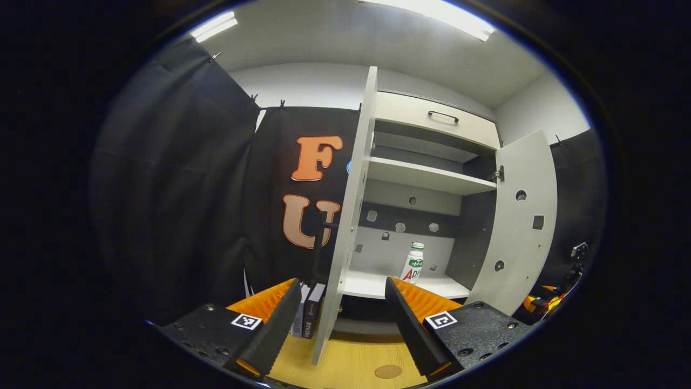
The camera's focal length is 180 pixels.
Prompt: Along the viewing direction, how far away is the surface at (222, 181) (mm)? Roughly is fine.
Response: 744 mm.

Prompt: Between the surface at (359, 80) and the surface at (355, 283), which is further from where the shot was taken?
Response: The surface at (359, 80).

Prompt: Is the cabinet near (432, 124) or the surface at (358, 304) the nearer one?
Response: The cabinet near (432, 124).

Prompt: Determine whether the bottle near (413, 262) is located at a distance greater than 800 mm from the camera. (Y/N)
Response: N.

